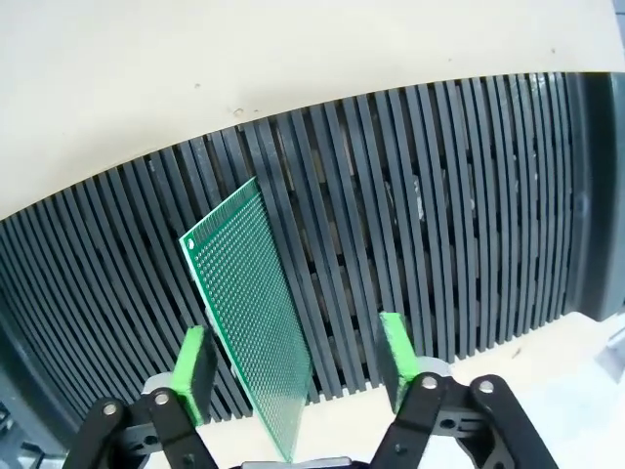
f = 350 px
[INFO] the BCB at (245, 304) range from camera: 13.4 centimeters
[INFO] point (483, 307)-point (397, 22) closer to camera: point (397, 22)
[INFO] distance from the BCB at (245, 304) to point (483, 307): 15.3 centimeters
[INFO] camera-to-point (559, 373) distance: 27.7 centimeters
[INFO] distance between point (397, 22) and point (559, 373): 34.1 centimeters
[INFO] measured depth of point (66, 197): 15.6 centimeters
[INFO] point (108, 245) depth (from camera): 16.7 centimeters
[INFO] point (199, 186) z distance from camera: 16.1 centimeters
